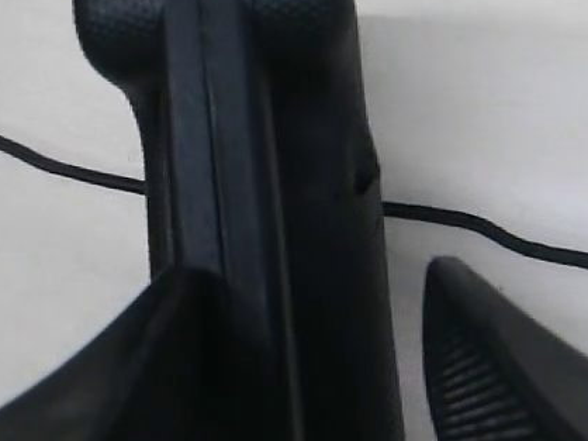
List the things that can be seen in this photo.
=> Long black object, thin black cord, two dark gripper fingers, white surface
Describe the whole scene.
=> A long black object with a ridge along its length stands out against a pale surface, with a thin black cord running across behind or beneath it. Two blurry, dark gripper fingers reach in from the bottom corners, one on either side of the object.
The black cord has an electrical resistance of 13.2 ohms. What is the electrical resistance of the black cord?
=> 13.2 ohms
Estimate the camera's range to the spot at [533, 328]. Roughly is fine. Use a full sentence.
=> The depth of the spot at [533, 328] is 94 millimeters.
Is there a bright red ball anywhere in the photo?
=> No, there is no red ball in view.
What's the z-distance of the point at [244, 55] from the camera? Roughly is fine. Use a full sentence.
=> The point at [244, 55] sits 113 millimeters from the camera.
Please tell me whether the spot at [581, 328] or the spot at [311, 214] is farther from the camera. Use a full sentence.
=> Depth comparison of the spot at [581, 328] and the spot at [311, 214]: the farther is the spot at [581, 328].
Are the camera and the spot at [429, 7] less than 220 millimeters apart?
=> no
